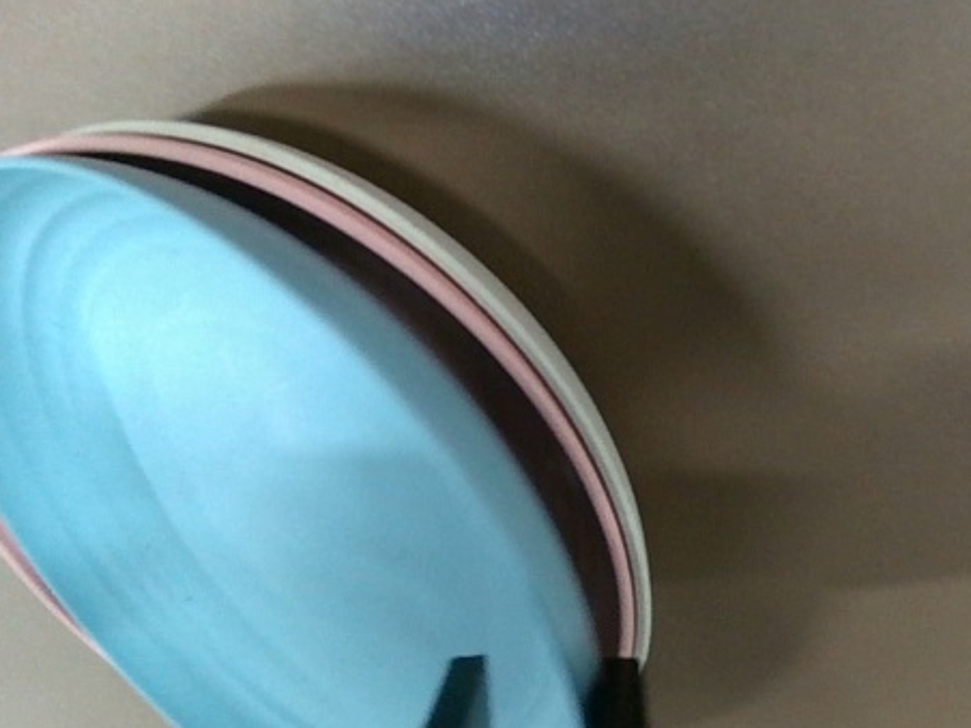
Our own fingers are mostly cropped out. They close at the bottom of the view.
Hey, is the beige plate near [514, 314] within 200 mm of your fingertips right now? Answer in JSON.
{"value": true}
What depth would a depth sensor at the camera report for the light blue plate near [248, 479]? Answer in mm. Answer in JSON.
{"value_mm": 204}
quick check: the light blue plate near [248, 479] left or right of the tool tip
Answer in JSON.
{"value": "left"}
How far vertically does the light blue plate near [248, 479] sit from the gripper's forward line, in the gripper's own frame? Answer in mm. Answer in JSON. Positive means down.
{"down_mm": -34}
